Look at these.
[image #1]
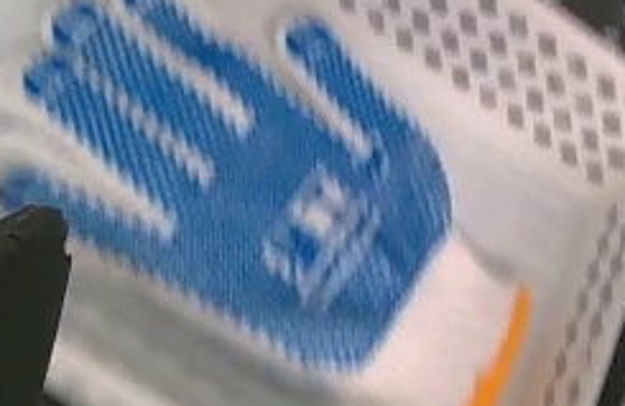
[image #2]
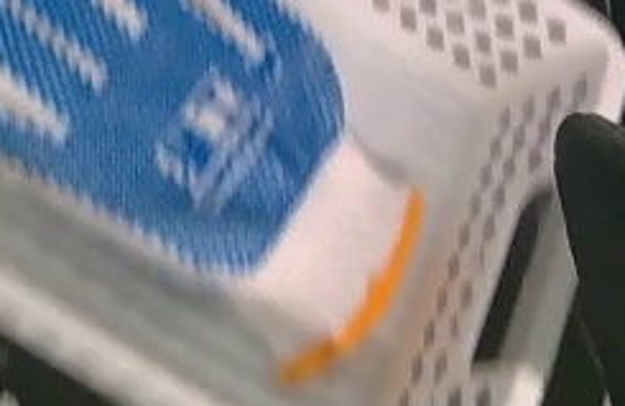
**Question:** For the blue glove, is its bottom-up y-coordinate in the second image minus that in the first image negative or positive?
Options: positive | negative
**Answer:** positive

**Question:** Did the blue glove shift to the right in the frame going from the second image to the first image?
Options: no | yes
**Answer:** yes

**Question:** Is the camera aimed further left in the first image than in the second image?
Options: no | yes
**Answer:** yes

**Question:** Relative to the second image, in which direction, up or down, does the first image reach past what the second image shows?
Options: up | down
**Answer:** up

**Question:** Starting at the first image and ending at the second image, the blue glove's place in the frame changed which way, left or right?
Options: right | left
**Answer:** left

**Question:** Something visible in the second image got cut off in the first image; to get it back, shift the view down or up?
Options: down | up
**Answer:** down

